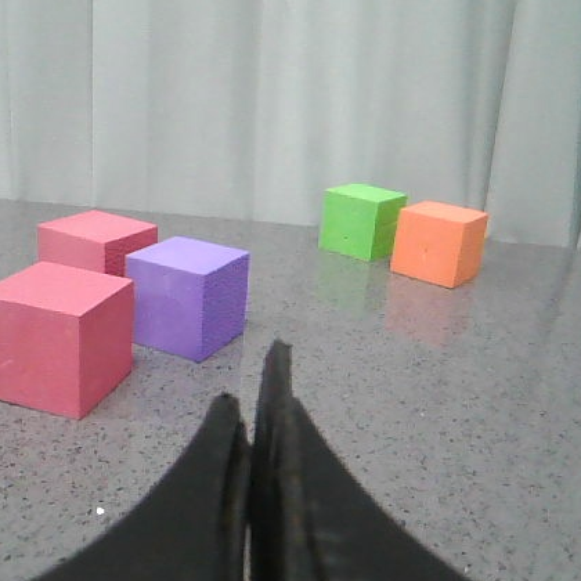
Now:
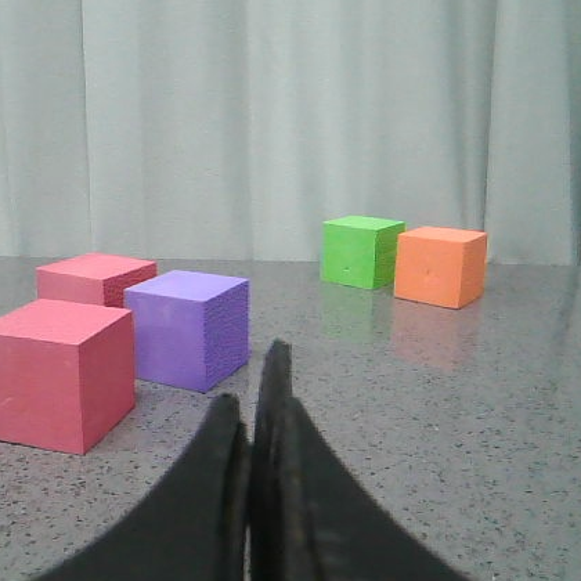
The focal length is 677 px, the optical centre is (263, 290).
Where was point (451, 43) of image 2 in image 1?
[470, 14]
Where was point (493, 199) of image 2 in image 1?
[496, 177]
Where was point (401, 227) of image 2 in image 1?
[403, 200]
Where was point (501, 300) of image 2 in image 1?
[495, 281]
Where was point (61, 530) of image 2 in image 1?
[57, 495]
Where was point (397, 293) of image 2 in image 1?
[394, 268]
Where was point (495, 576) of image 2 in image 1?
[468, 567]
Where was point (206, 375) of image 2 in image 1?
[203, 345]
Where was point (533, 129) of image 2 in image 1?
[544, 108]
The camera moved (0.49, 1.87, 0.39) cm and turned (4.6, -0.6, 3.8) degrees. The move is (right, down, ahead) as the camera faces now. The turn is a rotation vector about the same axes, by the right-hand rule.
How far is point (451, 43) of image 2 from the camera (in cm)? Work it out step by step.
Match in image 1: (470, 14)
Lens distortion: small
With the camera's turn undone = (470, 14) rotated by (-4.6, 0.6, -3.8) degrees = (455, 62)
Disparity in y = 62 - 43 = 19 px
Pixels from centre = 62 - 290 = -228 px
Depth = (focal length * move down - pixels from centre * move ahead) / disparity = (677 * 1.87 - (-228) * 0.39) / 19 = (1265.99 - (-88.92)) / 19 = 1354.91 / 19 = 71.3 cm
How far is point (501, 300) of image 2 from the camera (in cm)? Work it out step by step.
Match in image 1: (495, 281)
Lens distortion: small
With the camera's turn undone = (495, 281) rotated by (-4.6, 0.6, -3.8) degrees = (504, 320)
Disparity in y = 320 - 300 = 20 px
Pixels from centre = 320 - 290 = 30 px
Depth = (focal length * move down - pixels from centre * move ahead) / disparity = (677 * 1.87 - 30 * 0.39) / 20 = (1265.99 - 11.7) / 20 = 1254.29 / 20 = 62.7 cm
